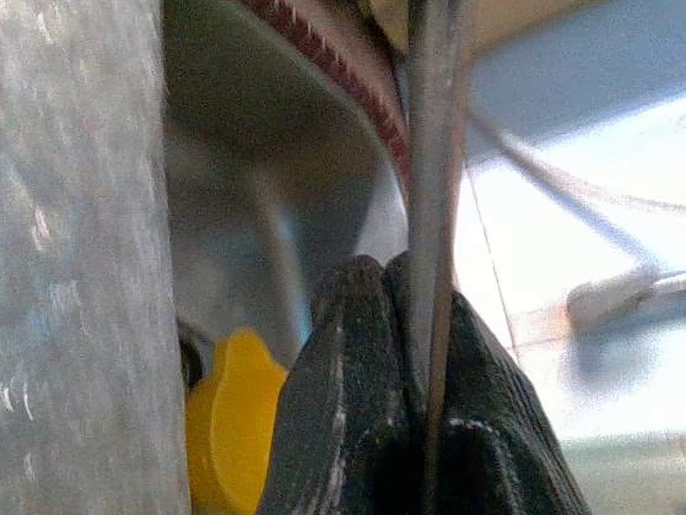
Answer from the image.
How much distance separates the camera from the spot at pixel 73,157?

4 inches

Quick one: depth of the spot at pixel 145,303?

4 inches

Could you estimate how far the spot at pixel 546,330 is from the camera?

19 inches

How far off is the spot at pixel 307,155 from whoever took this picture?

18 inches

Is the spot at pixel 155,81 in front of the spot at pixel 257,88, as seen from the camera? (Y/N)

Y

How far into the scene is the spot at pixel 573,183, counting from the camera?

19 inches

